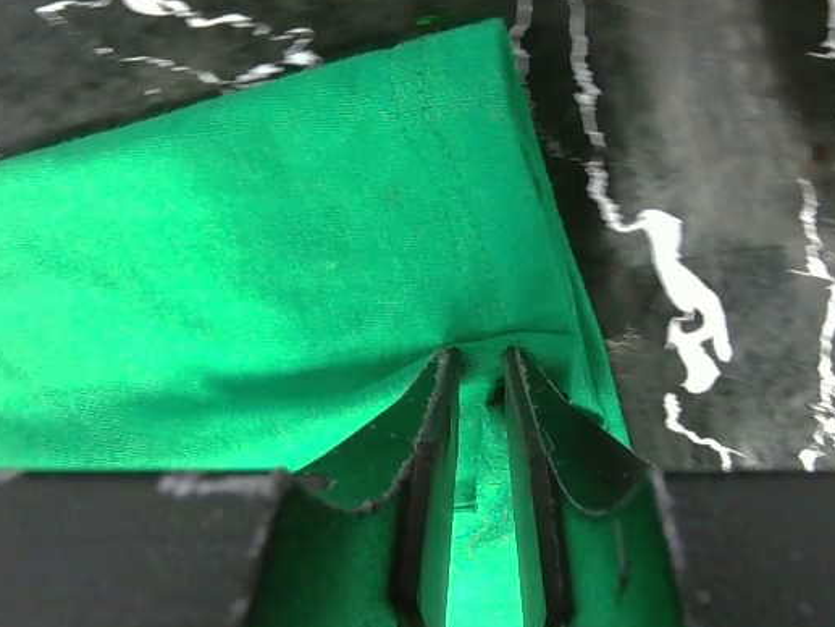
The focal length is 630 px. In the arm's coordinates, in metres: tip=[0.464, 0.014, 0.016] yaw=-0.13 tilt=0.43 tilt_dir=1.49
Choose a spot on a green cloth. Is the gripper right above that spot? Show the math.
Green cloth: pixel (207, 285)
Where the gripper would land: (480, 364)
Gap right in the picture ≈ -0.061 m
Gap up in the picture ≈ 0.021 m
Picture right, in the arm's axes = (cos(yaw), sin(yaw)) = (cos(-0.13), sin(-0.13)) = (0.992, -0.130)
Picture up, in the arm's axes = (-sin(yaw), cos(yaw)) = (0.130, 0.992)
Move = gap right * picture right + gap up * picture up = -0.061 * (0.992, -0.130) + 0.021 * (0.130, 0.992) = (-0.058, 0.029) m
New position = tip + move = (0.464, 0.014) + (-0.058, 0.029) = (0.406, 0.043) m
Distance to move = sqrt((-0.058)^2 + 0.029^2) = 0.065 m
Lined up (within 0.02 m)? 0.065 >= 0.02, so no
